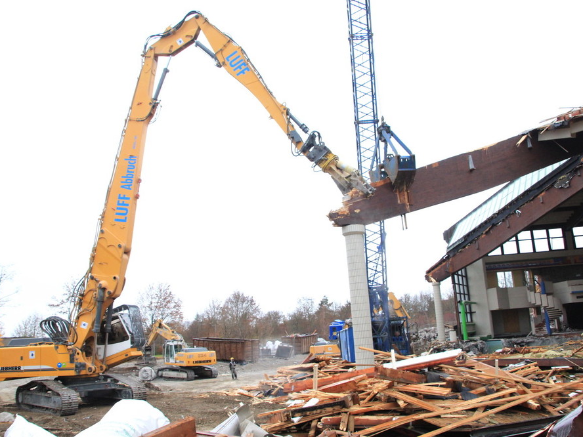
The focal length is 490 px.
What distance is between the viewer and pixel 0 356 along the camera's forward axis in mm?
15070

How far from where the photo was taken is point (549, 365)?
12.5m

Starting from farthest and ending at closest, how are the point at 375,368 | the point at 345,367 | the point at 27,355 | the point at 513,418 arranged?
the point at 345,367
the point at 27,355
the point at 375,368
the point at 513,418

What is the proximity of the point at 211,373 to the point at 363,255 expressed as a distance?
15.1 meters

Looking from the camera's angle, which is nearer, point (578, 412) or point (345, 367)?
point (578, 412)

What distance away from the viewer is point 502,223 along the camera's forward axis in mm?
24576

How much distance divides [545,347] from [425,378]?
11.6 metres

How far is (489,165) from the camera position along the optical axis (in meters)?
17.0

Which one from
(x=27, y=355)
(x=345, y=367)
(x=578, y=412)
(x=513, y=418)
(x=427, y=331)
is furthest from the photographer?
(x=427, y=331)

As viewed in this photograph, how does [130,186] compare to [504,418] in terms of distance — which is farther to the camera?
[130,186]

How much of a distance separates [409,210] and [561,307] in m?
16.6

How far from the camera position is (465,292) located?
101ft

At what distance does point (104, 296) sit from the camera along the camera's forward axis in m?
15.5

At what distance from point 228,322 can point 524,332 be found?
4514 centimetres

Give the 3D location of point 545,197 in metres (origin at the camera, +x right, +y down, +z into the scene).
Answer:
(11.73, -0.96, 22.73)

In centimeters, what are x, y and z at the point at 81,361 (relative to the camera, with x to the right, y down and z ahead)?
(-662, 451, 1543)

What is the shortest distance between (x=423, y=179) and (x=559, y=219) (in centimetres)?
1814

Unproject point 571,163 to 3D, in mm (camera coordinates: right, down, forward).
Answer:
(13579, -2691, 23849)

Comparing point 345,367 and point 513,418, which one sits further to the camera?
point 345,367

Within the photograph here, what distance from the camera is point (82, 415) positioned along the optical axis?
14.2m

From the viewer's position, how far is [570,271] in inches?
1172

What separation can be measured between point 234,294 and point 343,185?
57.5 metres

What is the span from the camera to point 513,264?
30146 mm
